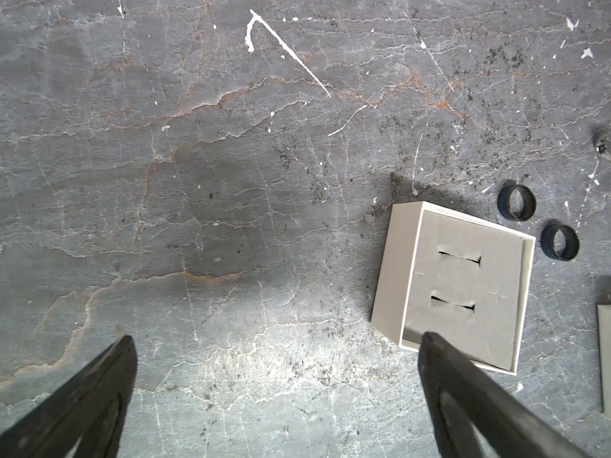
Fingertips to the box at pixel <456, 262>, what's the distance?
12.2 centimetres
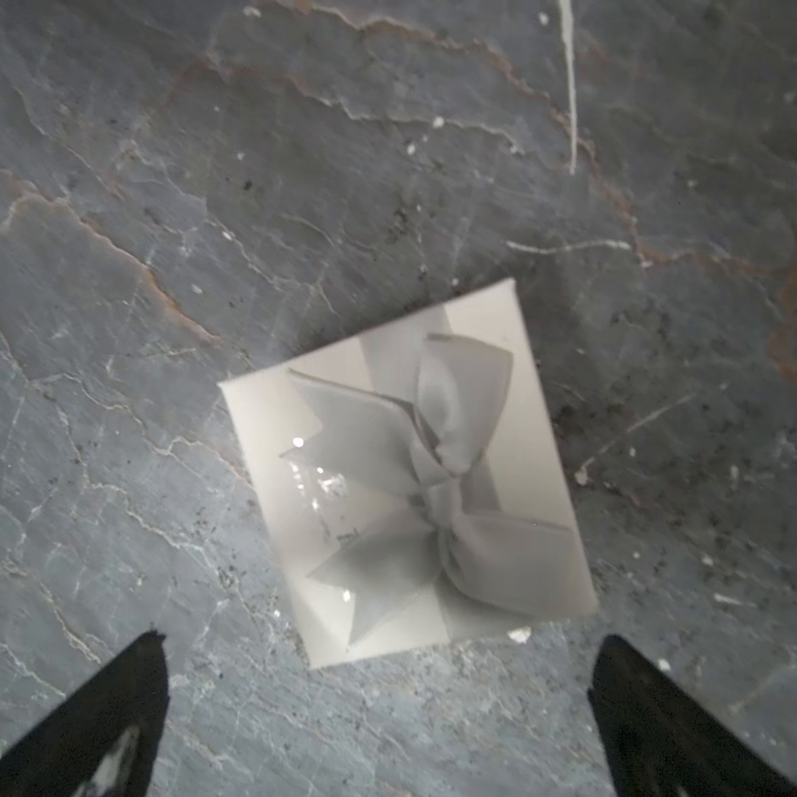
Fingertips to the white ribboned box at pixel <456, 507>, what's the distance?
3.2 centimetres
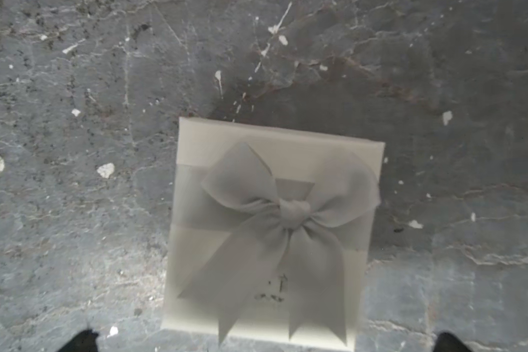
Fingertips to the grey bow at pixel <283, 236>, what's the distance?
3.3 centimetres
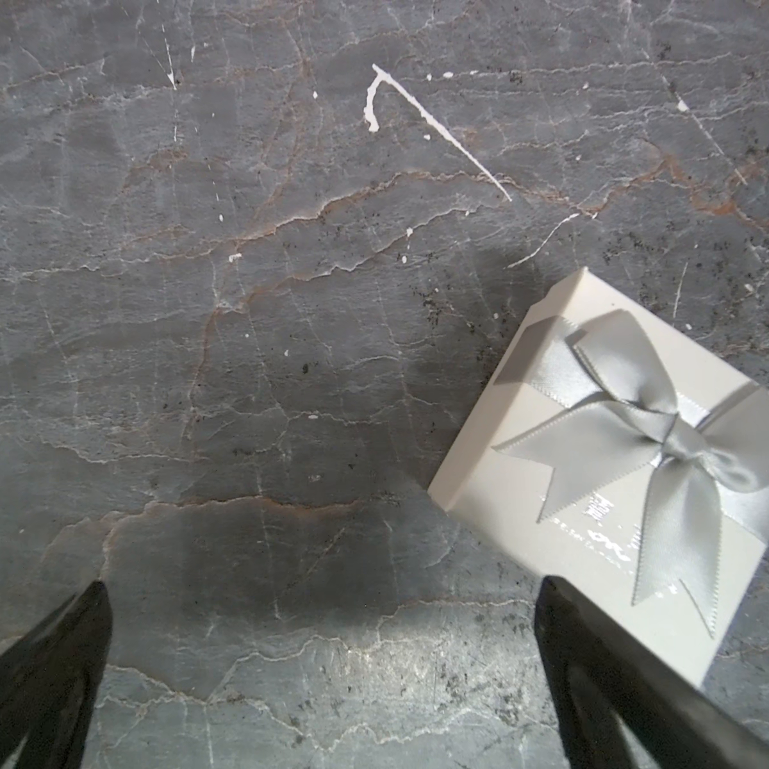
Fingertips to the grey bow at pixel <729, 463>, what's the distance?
10.6 centimetres
